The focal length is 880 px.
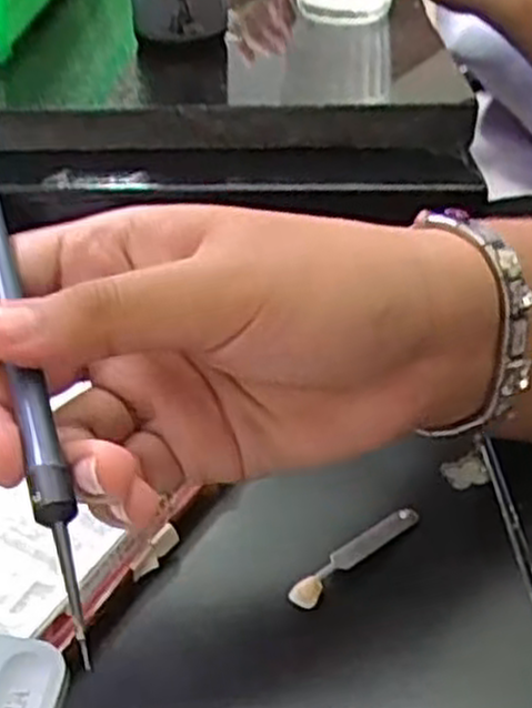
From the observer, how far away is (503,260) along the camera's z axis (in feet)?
0.772

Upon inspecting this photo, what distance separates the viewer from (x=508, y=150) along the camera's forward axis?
717 millimetres

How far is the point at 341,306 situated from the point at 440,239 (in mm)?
50

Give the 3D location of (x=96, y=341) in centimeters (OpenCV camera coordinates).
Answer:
(-3.6, -0.2, 18.6)

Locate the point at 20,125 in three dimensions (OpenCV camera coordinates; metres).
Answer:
(-0.099, -0.090, 0.362)

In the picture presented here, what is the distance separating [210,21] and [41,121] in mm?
91

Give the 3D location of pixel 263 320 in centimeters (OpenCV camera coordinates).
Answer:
(-0.1, -0.7, 19.4)

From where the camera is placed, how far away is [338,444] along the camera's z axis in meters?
0.229

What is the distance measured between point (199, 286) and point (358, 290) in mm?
37

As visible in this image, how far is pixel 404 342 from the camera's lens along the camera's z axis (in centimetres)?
21.6

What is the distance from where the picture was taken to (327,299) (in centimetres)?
20.0

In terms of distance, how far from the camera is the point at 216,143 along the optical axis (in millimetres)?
368

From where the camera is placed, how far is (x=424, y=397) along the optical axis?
0.228m

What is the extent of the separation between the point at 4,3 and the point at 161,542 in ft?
0.842

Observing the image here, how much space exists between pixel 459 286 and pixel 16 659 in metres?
0.144

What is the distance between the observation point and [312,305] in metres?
0.197

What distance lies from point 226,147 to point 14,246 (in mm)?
165

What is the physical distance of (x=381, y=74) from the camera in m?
0.471
